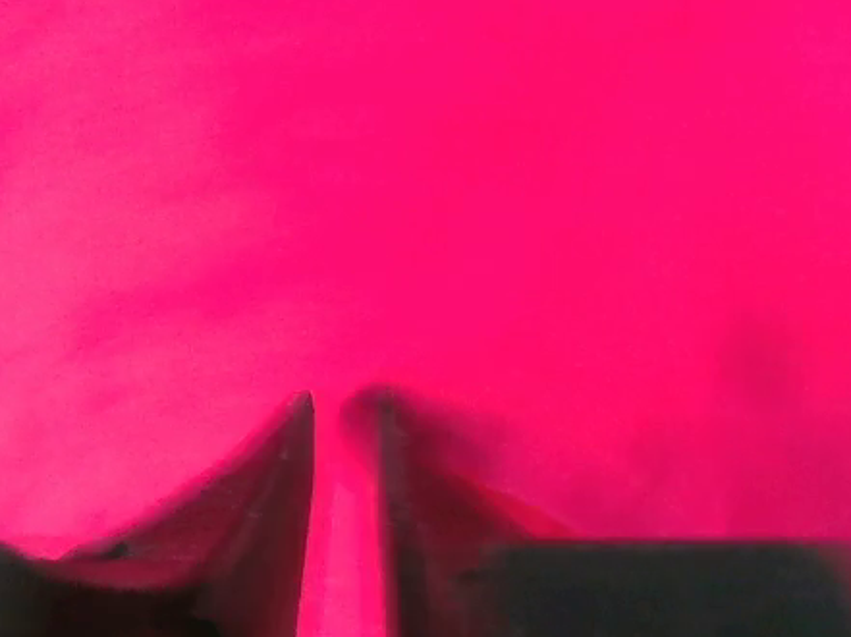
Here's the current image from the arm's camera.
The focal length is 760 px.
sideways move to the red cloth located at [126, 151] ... 2 in left
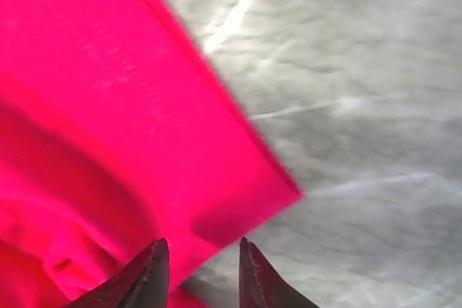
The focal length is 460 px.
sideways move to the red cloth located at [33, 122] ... 2 in left
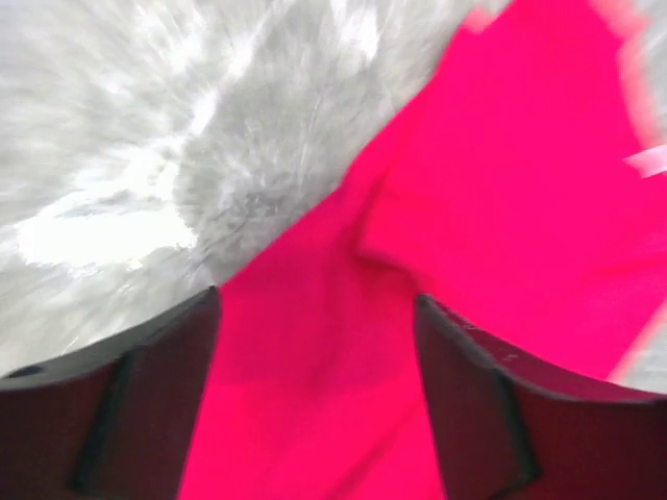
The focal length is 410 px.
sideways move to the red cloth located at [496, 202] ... 4 in right
